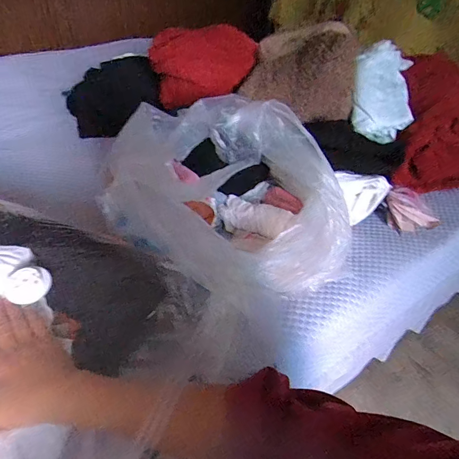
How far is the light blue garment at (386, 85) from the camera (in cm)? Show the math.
Opposite edges: (390, 40), (378, 143)
Real size: about 25.2 cm
Size in the image = sqrt((390 - 378)^2 + (143 - 40)^2) = 104 px
Focal length: about 350 px
Depth = focal length * real size / size in the image = 350 * 25.2 / 104 = 84.8 cm
